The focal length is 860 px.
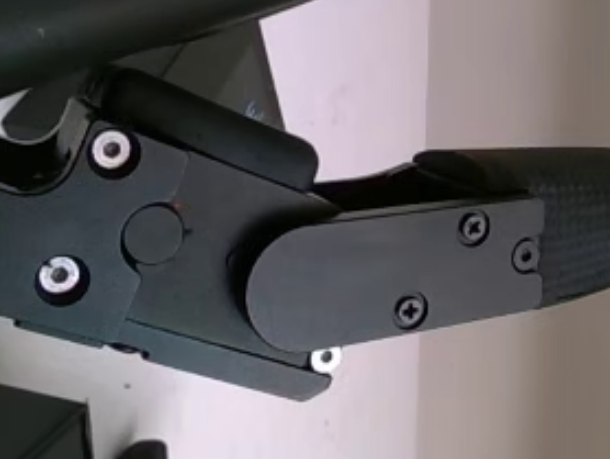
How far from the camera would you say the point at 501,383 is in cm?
60.8

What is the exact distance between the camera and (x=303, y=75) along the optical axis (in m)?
0.372

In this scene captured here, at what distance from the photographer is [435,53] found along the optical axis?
1.752 ft

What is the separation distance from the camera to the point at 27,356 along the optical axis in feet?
0.800

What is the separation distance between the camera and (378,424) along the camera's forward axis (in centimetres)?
57.7

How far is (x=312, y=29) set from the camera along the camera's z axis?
37.5 cm

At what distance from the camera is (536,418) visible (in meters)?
0.611

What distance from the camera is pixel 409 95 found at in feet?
1.696

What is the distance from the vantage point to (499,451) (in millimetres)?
631
